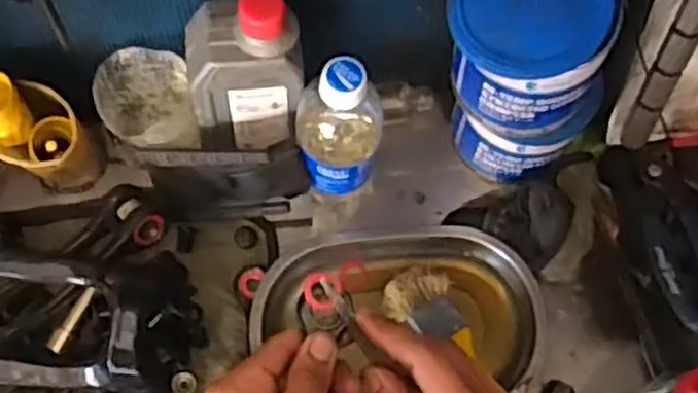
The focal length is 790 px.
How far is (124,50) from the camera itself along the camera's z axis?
23.73 inches

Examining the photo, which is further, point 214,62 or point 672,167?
point 672,167

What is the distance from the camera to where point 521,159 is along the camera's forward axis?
0.62 metres

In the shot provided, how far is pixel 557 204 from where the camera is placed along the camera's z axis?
2.007 feet

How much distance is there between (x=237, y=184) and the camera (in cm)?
60.4

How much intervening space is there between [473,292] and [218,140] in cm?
23.5

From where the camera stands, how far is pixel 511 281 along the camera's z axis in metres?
0.62

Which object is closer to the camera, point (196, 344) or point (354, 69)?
point (354, 69)

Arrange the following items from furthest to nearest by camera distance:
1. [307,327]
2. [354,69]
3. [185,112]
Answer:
[185,112], [354,69], [307,327]

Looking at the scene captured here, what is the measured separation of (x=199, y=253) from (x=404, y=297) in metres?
0.17

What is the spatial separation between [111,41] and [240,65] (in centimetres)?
11.6

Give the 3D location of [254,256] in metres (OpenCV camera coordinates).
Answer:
(-0.077, 0.050, 0.643)

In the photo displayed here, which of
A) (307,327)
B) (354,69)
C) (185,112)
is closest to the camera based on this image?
(307,327)

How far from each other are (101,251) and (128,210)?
39 millimetres

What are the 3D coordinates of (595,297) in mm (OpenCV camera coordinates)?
(196, 81, 626)

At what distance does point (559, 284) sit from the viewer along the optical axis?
61.4cm

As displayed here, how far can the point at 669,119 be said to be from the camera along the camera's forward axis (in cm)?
61.9

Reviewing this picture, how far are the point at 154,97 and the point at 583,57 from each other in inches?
13.21

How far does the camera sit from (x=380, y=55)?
69.3cm

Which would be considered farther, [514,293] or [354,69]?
[514,293]

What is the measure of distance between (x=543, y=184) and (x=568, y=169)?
0.03 metres

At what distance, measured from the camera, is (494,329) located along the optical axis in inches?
24.35

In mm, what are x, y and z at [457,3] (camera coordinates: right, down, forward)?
(71, -124, 529)
